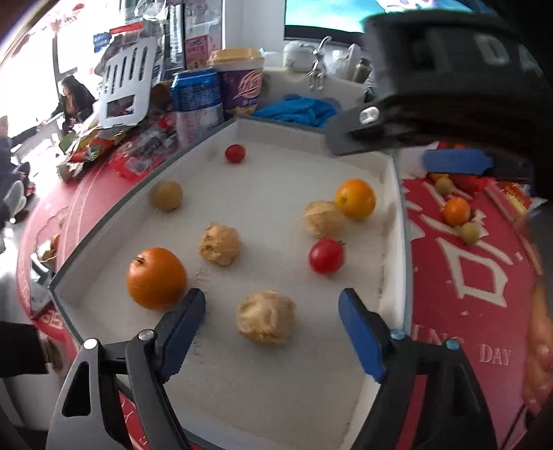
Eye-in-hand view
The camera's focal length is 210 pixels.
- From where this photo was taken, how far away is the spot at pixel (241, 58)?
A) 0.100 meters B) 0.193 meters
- B)
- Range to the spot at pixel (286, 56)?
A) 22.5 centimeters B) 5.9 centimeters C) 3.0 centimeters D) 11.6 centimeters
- A)
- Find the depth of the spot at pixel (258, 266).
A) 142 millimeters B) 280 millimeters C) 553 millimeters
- A)
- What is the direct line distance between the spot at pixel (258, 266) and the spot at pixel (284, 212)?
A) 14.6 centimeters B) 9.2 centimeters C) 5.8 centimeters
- C)
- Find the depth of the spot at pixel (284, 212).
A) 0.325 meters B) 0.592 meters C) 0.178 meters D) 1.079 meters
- C)
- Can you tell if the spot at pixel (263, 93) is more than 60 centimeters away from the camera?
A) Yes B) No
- B)
